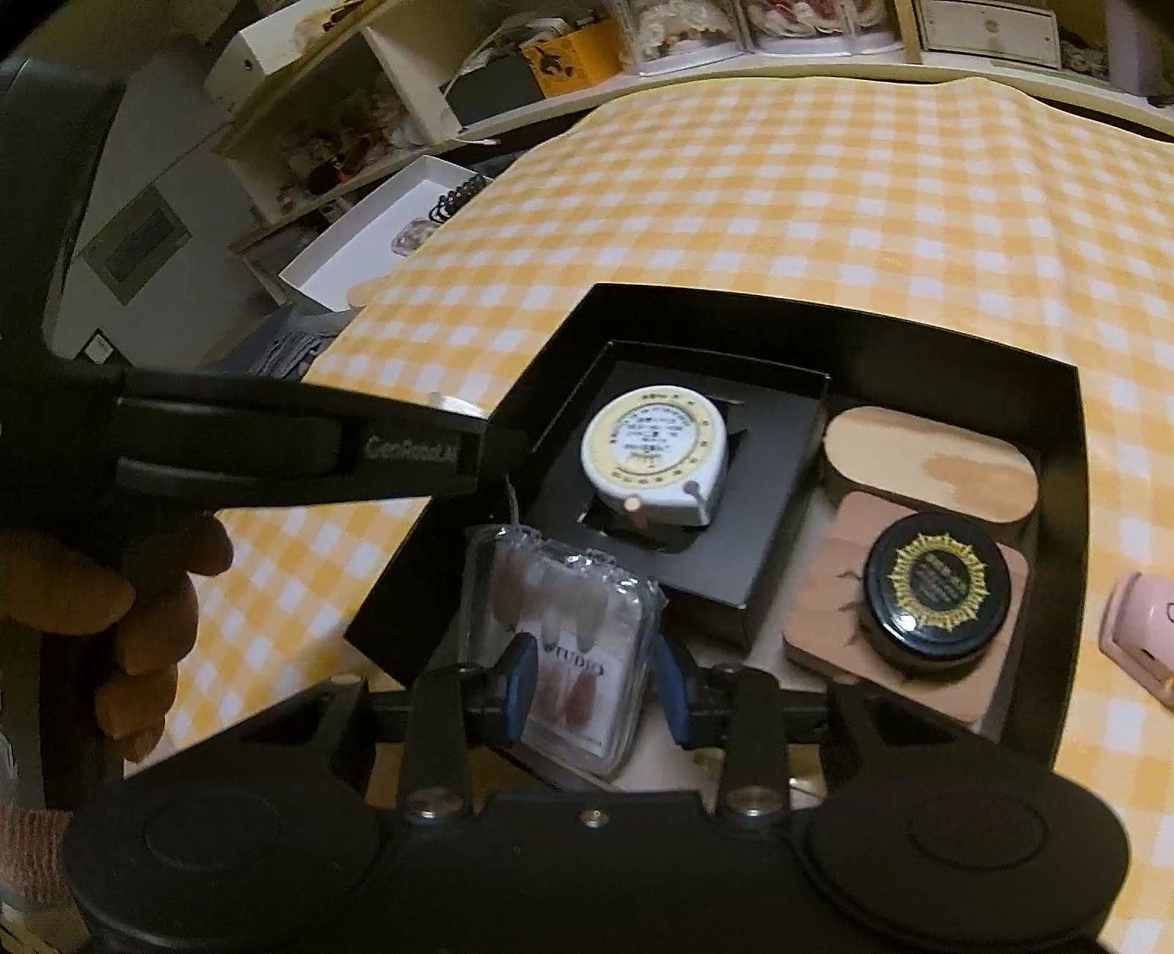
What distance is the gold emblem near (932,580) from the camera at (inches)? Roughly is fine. Estimated at 6 inches.
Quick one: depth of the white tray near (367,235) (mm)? The camera is 684 millimetres from the white tray near (367,235).
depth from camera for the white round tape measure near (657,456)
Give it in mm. Maybe 191 millimetres.
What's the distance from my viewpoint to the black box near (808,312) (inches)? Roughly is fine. I'd estimate 7 inches.
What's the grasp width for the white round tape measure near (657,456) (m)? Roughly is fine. Close to 0.05 metres.
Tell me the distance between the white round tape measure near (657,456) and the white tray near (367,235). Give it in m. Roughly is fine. Looks like 0.72 metres.
